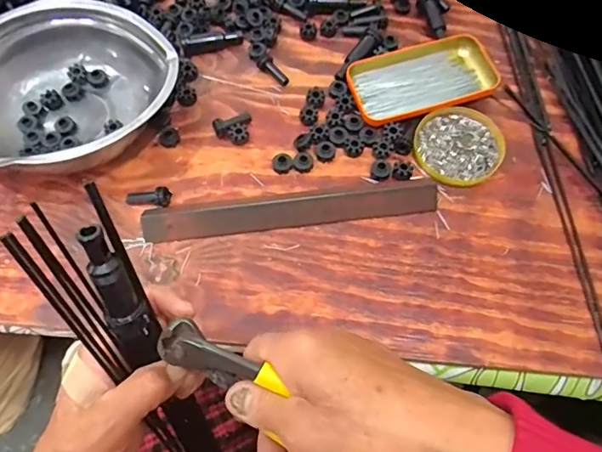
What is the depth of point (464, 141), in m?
0.460
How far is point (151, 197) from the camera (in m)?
0.441
